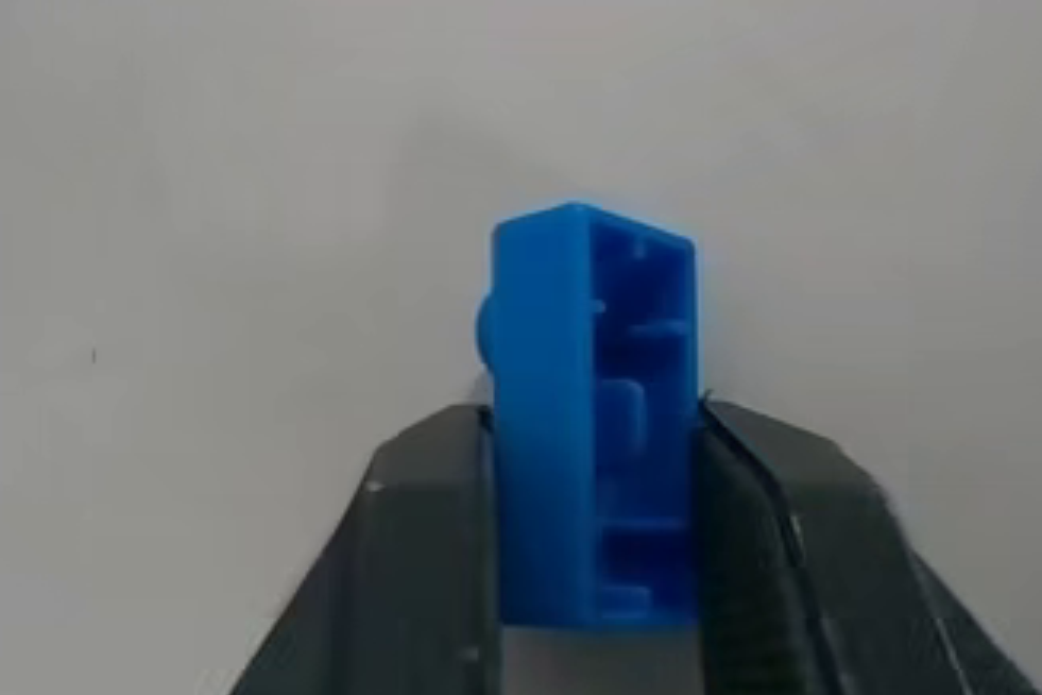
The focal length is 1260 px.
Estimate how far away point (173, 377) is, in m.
0.12
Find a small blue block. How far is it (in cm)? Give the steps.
Position in the image: (600, 365)
Edges: (585, 204), (597, 628)
Apparent size = √((597 - 585)² + (628 - 204)²) = 424 px
Physical size ≈ 3.1 cm
Depth = focal length × physical size / apparent size = 1260 × 3.1 / 424 = 9.2 cm
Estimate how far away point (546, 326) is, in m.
0.09
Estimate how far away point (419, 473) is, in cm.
8.1
